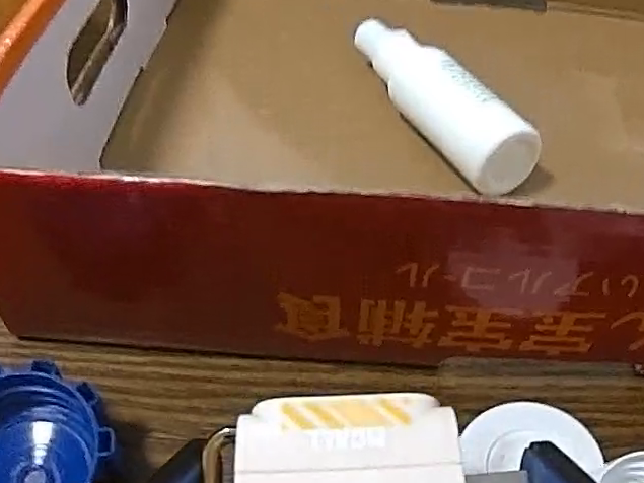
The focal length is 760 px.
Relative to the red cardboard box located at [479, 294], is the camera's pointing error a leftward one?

yes

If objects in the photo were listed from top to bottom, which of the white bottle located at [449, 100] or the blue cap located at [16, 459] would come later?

the blue cap

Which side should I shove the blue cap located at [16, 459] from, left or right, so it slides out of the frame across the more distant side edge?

left

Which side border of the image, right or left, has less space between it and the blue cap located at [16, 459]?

left

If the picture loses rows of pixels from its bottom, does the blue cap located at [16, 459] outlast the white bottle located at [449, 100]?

no

